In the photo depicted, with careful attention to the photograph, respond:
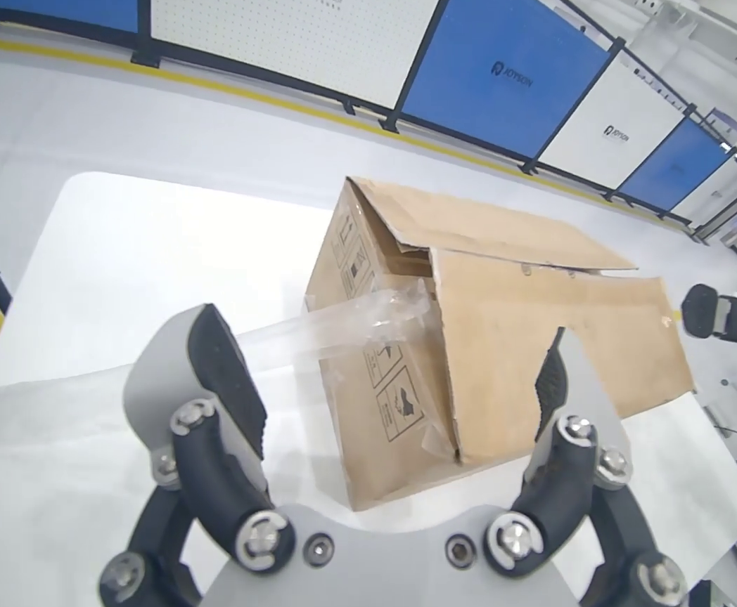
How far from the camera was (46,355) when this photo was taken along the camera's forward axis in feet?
0.898

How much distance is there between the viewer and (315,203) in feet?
5.409

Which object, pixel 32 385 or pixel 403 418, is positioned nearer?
pixel 403 418

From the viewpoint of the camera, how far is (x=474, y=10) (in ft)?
6.441

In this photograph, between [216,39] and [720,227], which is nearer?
[216,39]

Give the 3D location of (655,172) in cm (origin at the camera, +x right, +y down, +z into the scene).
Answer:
(299.9, -138.8, 324.2)

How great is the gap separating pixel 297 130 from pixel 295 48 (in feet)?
1.588

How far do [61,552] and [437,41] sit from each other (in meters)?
2.683

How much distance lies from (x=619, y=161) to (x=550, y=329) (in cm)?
393.4

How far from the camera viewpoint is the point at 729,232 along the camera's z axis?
4099 millimetres

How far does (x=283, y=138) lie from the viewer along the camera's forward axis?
189.3 cm

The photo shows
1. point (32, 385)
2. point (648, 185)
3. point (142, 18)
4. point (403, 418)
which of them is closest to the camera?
point (403, 418)

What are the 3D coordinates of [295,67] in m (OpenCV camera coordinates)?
(-0.453, -1.441, 2.071)

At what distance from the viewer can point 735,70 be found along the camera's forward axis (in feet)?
12.663

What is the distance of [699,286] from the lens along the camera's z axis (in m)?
0.329

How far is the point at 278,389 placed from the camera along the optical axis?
1.069 ft

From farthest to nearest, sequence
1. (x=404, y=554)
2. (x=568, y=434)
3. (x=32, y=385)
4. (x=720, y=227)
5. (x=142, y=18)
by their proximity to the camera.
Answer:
1. (x=720, y=227)
2. (x=142, y=18)
3. (x=32, y=385)
4. (x=568, y=434)
5. (x=404, y=554)

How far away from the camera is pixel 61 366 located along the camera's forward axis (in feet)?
0.895

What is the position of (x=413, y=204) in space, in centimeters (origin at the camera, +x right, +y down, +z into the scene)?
(3.7, -8.0, 27.2)

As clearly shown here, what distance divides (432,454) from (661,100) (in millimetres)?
3915

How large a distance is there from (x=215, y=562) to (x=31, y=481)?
137 mm

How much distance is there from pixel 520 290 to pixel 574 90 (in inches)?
124.79

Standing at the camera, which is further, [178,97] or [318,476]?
[178,97]
